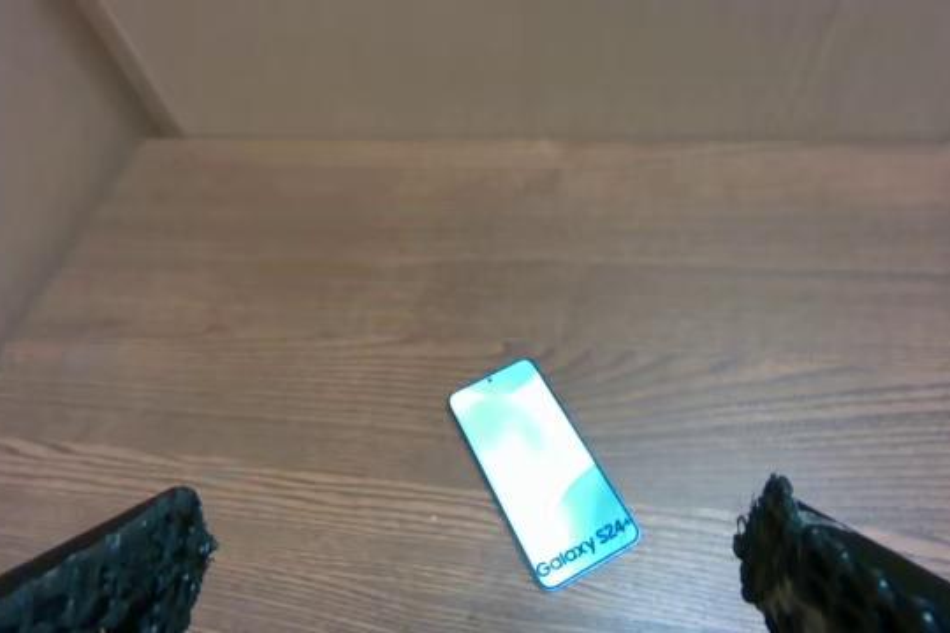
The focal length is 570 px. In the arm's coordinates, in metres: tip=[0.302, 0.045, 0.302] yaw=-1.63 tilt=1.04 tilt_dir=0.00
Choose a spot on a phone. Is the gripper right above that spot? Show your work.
Phone: at (576, 528)
Where the gripper would land: below the picture
Error right in the picture ≈ 0.033 m
Error up in the picture ≈ 0.067 m
Picture right, in the arm's axes = (cos(yaw), sin(yaw)) = (cos(-1.63), sin(-1.63)) = (-0.059, -0.998)
Picture up, in the arm's axes = (-sin(yaw), cos(yaw)) = (0.998, -0.059)
Move = error right × picture right + error up × picture up = 0.033 × (-0.059, -0.998) + 0.067 × (0.998, -0.059) = (0.065, -0.037) m
New position = tip + move = (0.302, 0.045) + (0.065, -0.037) = (0.367, 0.008) m
Distance to move = √(0.065² + (-0.037)²) = 0.075 m
Lined up (within 0.02 m)? 0.075 ≥ 0.02, so no
